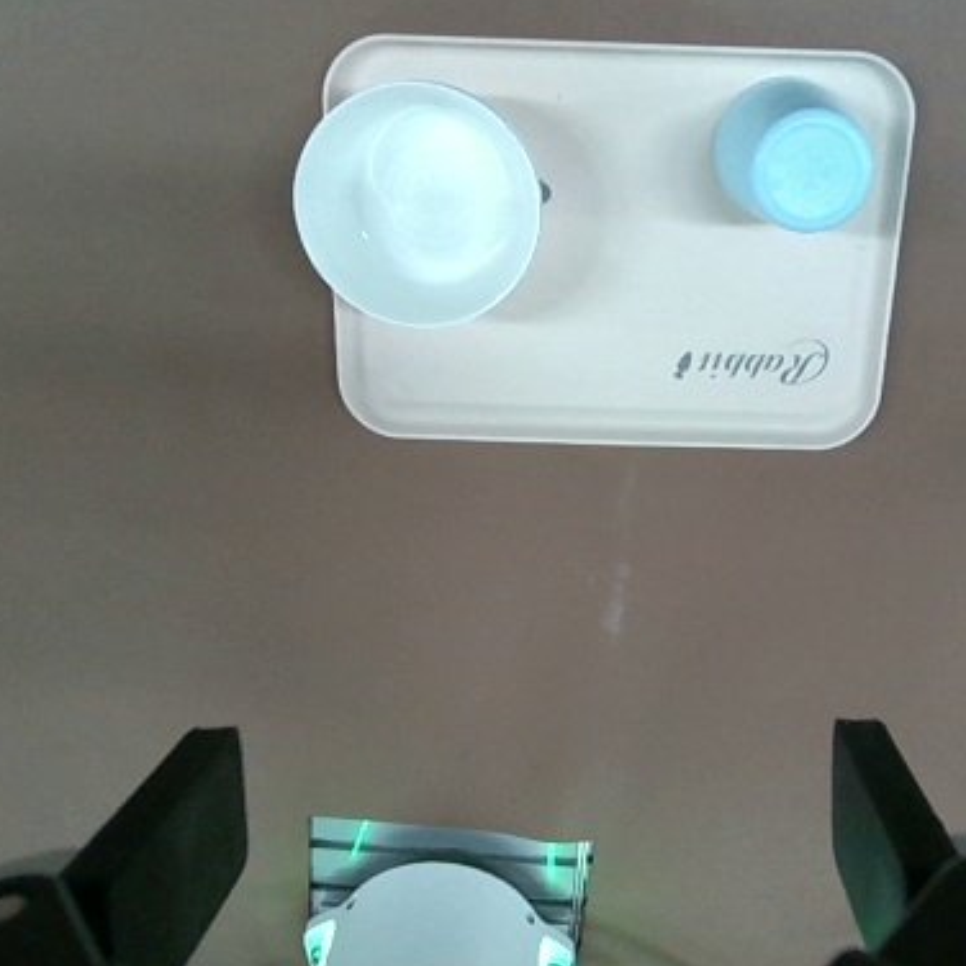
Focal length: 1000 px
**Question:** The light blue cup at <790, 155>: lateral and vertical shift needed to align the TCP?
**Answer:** right 9 centimetres and up 13 centimetres

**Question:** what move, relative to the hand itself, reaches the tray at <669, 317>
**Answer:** right 4 centimetres, up 5 centimetres and forward 40 centimetres

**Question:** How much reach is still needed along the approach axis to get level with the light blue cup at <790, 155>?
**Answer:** 29 centimetres

